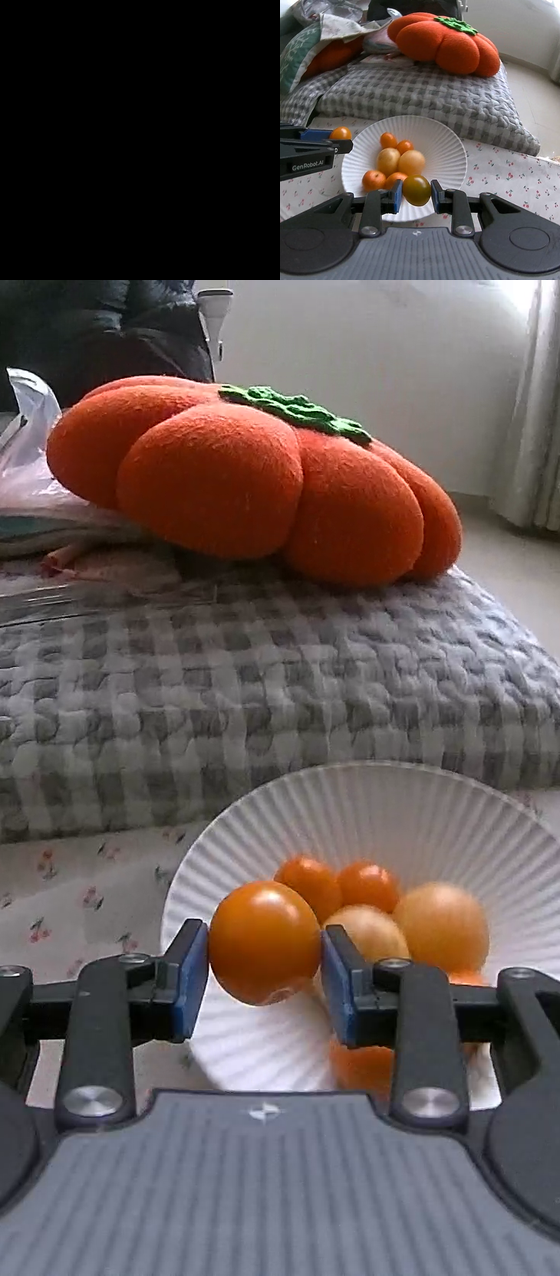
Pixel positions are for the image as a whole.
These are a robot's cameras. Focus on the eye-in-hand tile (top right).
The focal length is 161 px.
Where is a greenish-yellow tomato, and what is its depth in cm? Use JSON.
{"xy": [416, 189], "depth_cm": 13.2}
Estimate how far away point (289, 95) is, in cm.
42.1
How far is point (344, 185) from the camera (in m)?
0.23
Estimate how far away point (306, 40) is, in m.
0.37
